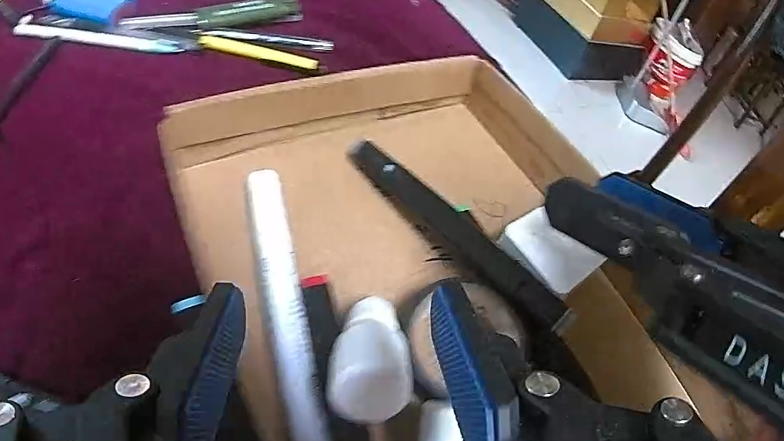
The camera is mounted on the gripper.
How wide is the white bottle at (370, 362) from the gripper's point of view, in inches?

Around 1.1 inches, I'd say.

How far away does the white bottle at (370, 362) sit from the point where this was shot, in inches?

The depth is 5.8 inches.

